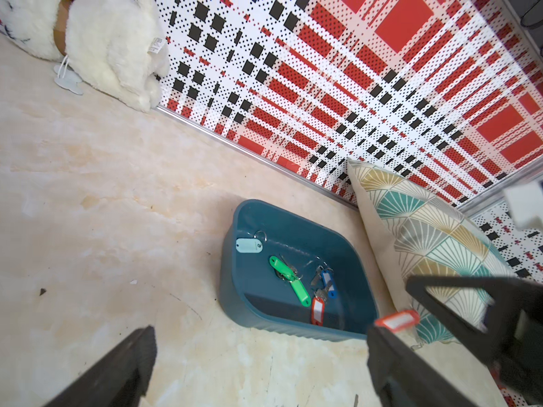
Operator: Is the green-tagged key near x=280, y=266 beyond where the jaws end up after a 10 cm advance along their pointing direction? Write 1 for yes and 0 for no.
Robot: 1
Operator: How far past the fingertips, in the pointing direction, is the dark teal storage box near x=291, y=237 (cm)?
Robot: 28.1 cm
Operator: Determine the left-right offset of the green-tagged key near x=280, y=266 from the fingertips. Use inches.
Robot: 1.4 in right
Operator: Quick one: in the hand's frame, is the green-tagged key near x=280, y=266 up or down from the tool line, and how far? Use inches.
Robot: 6.5 in down
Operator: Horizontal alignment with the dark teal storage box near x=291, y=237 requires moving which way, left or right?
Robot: right
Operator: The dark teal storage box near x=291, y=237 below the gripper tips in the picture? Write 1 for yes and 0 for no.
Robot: 0
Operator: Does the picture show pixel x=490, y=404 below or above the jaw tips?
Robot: below
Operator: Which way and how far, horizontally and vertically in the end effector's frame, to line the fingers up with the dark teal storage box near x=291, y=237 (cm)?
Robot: 5.7 cm right and 14.2 cm down
